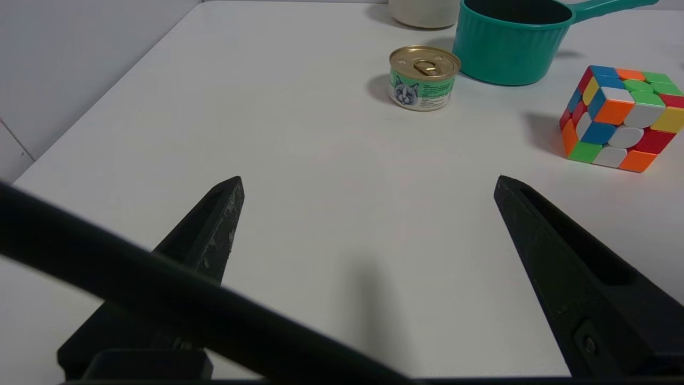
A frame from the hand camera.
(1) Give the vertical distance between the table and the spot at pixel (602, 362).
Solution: Its height is 10.5 centimetres.
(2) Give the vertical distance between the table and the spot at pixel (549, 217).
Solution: It's 10.6 centimetres up.
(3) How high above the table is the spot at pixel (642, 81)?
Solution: Its height is 5.6 centimetres.
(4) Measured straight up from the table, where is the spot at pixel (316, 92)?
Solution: Its height is 0.0 centimetres.
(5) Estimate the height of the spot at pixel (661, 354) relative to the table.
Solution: Its height is 11.7 centimetres.
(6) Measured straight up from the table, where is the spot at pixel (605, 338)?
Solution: Its height is 10.9 centimetres.
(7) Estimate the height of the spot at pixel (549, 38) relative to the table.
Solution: It's 5.1 centimetres up.
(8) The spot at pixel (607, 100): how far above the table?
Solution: It's 5.5 centimetres up.
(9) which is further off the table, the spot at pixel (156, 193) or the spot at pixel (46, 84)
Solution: It's the spot at pixel (46, 84).
